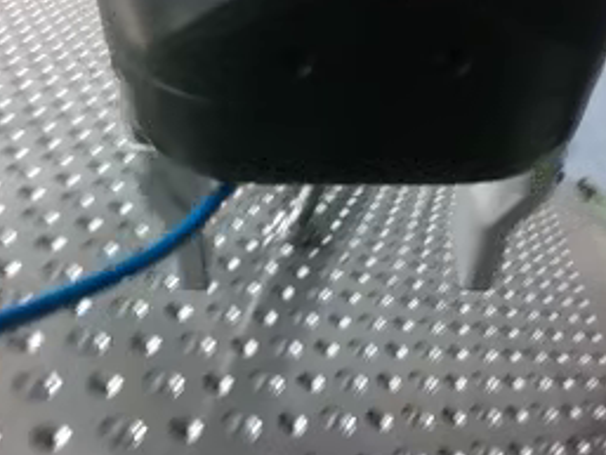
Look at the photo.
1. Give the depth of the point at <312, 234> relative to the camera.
11.0 inches
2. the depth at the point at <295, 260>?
9.9 inches
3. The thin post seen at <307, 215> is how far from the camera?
10.6 inches
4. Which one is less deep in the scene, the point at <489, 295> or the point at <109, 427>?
the point at <109, 427>
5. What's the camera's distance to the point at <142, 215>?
9.2 inches
